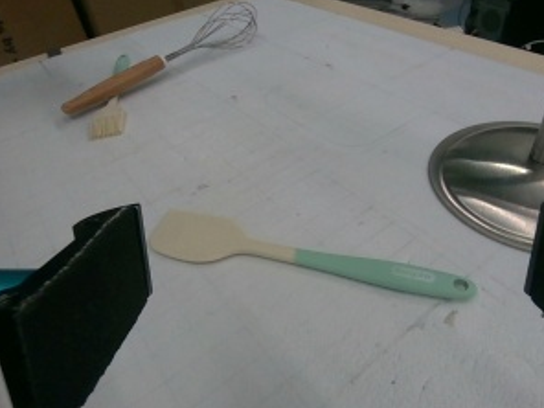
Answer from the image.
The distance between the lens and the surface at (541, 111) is 33.6 centimeters.
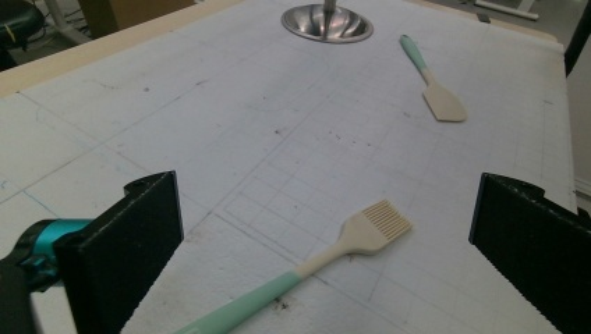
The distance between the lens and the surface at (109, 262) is 6.2 centimeters.
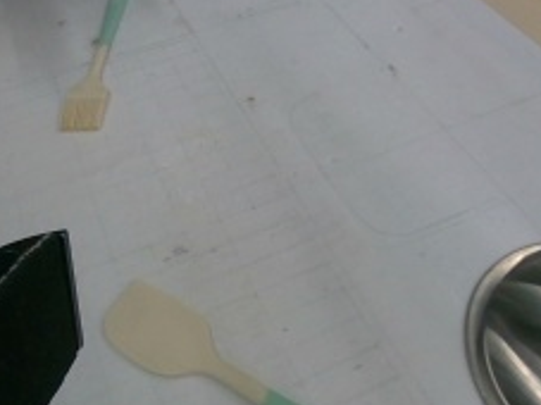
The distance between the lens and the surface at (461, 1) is 48.6 centimeters.
